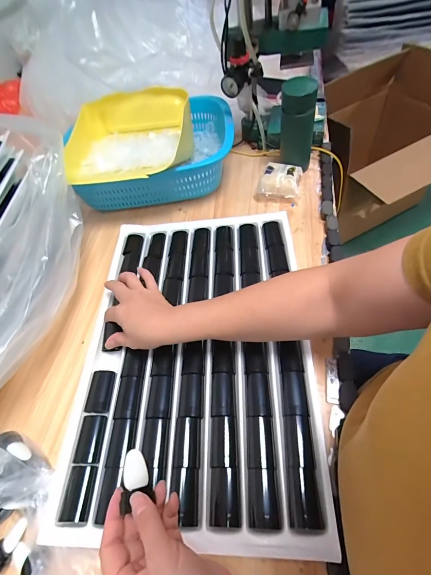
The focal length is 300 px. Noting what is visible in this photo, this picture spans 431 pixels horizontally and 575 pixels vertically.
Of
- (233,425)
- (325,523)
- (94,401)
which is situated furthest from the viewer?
(94,401)

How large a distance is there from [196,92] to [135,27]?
43.1 cm

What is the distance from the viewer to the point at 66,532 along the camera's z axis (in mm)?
349

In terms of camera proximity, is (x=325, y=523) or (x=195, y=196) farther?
(x=195, y=196)

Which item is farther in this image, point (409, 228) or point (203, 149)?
point (409, 228)

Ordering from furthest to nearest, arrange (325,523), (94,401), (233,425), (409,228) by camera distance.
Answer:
1. (409,228)
2. (94,401)
3. (233,425)
4. (325,523)

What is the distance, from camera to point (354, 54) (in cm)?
136.4

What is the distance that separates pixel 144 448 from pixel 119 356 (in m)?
0.14

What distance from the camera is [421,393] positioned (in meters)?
0.19

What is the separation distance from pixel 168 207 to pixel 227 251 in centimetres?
20.3

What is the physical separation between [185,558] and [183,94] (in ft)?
2.57

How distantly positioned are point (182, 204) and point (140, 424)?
1.480ft

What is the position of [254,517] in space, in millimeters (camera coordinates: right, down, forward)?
(43, 253, 335)

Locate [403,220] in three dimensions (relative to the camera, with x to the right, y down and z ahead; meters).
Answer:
(0.871, -0.311, 1.412)

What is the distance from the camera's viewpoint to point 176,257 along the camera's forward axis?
56.8cm

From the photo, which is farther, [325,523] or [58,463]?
[58,463]

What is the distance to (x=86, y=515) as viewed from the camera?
360mm

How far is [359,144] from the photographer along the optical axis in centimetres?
129.6

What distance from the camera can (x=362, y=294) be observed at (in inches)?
11.78

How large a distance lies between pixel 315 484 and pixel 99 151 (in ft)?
2.38

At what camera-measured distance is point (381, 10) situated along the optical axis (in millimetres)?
1274

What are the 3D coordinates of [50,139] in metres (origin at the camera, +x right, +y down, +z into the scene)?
(-0.294, -0.264, 0.544)

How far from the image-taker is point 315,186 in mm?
657
